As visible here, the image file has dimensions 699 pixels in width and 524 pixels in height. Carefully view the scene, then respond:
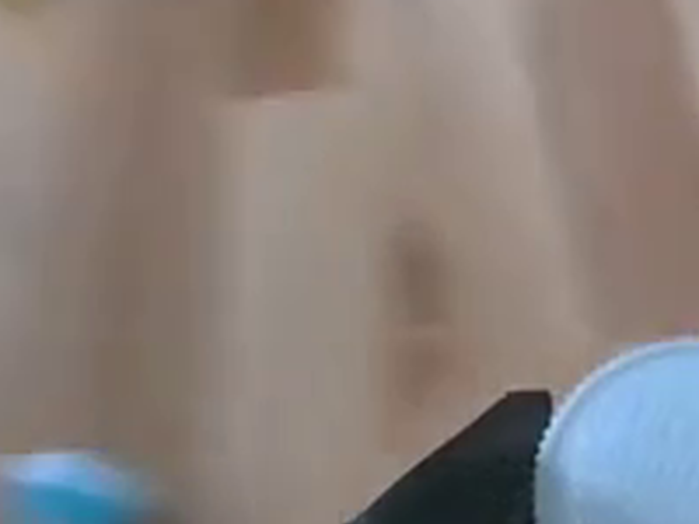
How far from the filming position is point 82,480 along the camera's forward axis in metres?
0.253

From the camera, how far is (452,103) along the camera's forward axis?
12.49 inches

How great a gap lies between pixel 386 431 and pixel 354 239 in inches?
2.24

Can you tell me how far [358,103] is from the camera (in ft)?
1.073

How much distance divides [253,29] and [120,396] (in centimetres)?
12.5

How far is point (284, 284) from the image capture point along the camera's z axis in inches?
11.67

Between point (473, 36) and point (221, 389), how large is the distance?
12.5 cm

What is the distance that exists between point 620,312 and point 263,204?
103mm

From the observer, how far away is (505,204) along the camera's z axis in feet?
0.957

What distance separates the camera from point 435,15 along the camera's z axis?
0.339 m

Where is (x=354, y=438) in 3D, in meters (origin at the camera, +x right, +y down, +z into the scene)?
(0.002, 0.040, 0.265)

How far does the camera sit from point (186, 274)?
1.007 ft

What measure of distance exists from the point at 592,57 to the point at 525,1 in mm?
32

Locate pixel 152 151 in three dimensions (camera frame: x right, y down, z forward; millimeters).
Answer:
(-53, -31, 337)

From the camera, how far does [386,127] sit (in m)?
0.319

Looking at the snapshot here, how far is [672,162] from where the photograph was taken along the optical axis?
0.284 meters

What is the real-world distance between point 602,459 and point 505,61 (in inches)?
9.92

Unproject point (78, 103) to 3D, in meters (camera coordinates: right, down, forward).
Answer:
(-0.077, -0.047, 0.357)
